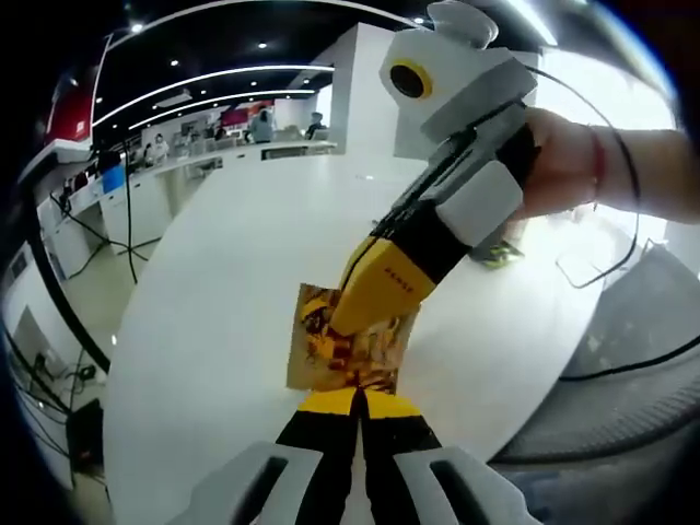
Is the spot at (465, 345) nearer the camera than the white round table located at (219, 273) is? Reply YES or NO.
YES

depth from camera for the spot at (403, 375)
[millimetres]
about 135 mm

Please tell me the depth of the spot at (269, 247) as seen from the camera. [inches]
about 9.8 in

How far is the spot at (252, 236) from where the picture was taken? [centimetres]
about 26.8 cm

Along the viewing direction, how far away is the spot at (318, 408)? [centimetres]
about 8.5 cm

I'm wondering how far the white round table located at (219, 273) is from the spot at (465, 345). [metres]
about 0.233 m

